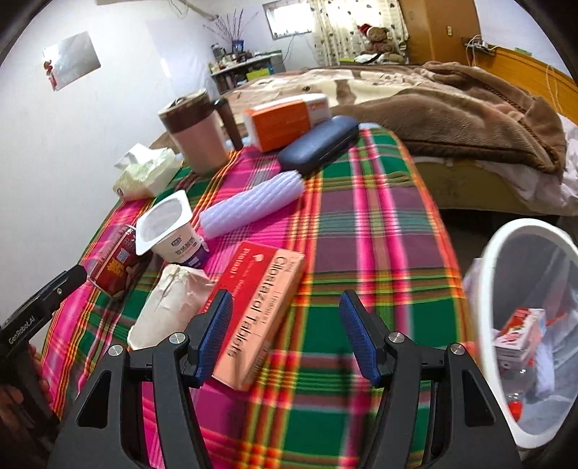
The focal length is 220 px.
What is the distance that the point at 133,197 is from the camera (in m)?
0.352

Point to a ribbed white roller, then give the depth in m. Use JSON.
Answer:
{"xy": [253, 206], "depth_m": 0.214}

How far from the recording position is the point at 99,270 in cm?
18.1

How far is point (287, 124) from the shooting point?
299 millimetres

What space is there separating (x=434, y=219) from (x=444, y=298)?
8.2 centimetres

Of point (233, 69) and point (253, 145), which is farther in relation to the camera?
point (233, 69)

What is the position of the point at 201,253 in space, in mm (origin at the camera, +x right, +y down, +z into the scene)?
(-78, 13, 203)

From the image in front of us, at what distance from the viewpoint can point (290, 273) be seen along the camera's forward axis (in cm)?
15.9

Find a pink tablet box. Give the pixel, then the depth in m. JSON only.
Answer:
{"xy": [258, 310], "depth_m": 0.146}

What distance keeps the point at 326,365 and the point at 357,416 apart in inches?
1.63

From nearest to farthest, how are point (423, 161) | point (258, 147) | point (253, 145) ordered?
point (258, 147) → point (253, 145) → point (423, 161)

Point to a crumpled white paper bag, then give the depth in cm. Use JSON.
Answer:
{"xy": [173, 303], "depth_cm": 14.7}

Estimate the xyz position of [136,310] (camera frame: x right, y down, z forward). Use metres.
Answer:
(-0.157, 0.076, 0.192)

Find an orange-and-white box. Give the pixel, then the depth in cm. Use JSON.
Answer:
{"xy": [285, 121], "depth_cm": 29.7}

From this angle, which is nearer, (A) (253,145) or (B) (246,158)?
(B) (246,158)

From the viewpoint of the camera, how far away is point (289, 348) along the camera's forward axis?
139 millimetres

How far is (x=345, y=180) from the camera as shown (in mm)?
240

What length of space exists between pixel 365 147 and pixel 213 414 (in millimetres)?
338

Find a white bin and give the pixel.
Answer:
[495, 253]

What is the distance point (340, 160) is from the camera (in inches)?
10.72

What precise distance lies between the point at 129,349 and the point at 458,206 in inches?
29.12

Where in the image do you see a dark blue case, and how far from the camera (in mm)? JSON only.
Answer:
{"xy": [318, 144], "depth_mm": 266}

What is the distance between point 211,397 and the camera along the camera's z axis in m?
0.124
